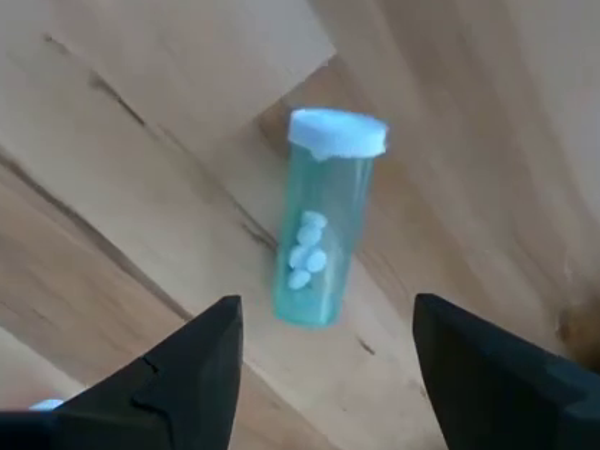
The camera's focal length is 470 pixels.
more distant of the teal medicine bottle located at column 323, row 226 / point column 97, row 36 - The teal medicine bottle located at column 323, row 226.
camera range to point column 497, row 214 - 7.2 inches.
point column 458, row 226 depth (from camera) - 7.1 inches.
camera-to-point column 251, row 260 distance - 6.4 inches.
